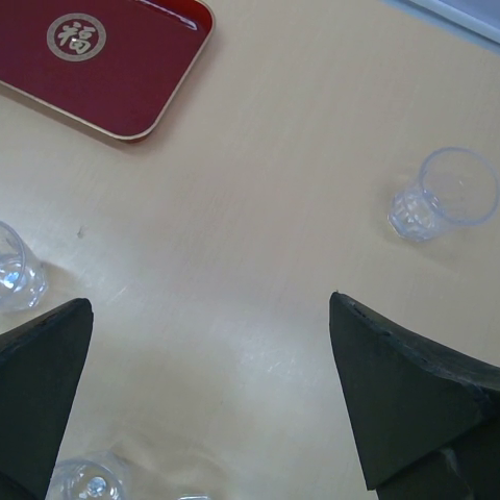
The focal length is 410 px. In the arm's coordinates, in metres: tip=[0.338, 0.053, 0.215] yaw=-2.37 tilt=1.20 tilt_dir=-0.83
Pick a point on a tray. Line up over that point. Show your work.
Tray: at (107, 63)
Going straight down, the gripper lands at: (197, 352)
Error right in the picture ≈ -0.088 m
Error up in the picture ≈ 0.264 m
Picture right, in the arm's axes = (cos(yaw), sin(yaw)) = (cos(-2.37), sin(-2.37)) = (-0.717, -0.697)
Picture up, in the arm's axes = (-sin(yaw), cos(yaw)) = (0.697, -0.717)
Move = error right × picture right + error up × picture up = -0.088 × (-0.717, -0.697) + 0.264 × (0.697, -0.717) = (0.247, -0.128) m
New position = tip + move = (0.338, 0.053) + (0.247, -0.128) = (0.585, -0.075) m
Length of the move = √(0.247² + (-0.128)²) = 0.278 m
Lined up already (within 0.02 m)? 0.278 ≥ 0.02, so no
